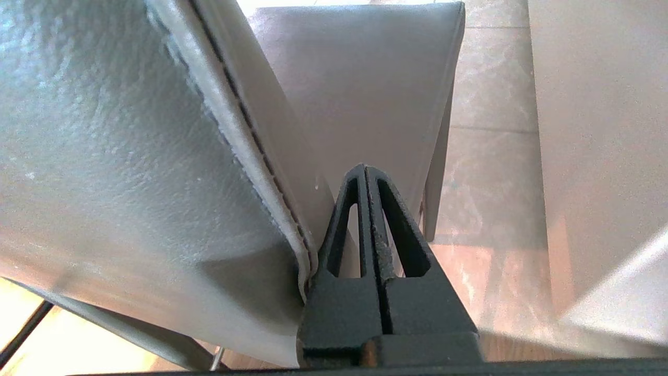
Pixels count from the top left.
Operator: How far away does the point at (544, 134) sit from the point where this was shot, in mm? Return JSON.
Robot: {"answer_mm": 909}
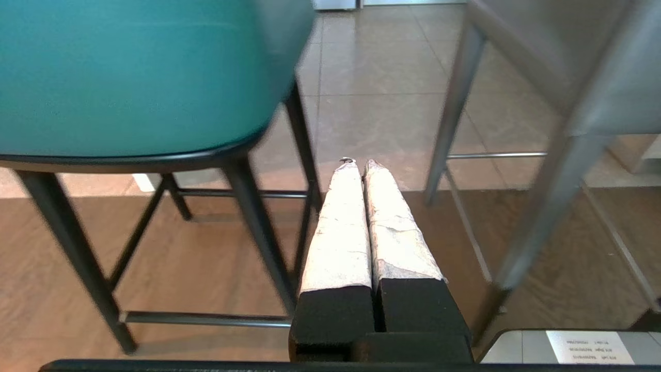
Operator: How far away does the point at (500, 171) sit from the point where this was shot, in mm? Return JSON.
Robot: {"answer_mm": 1096}
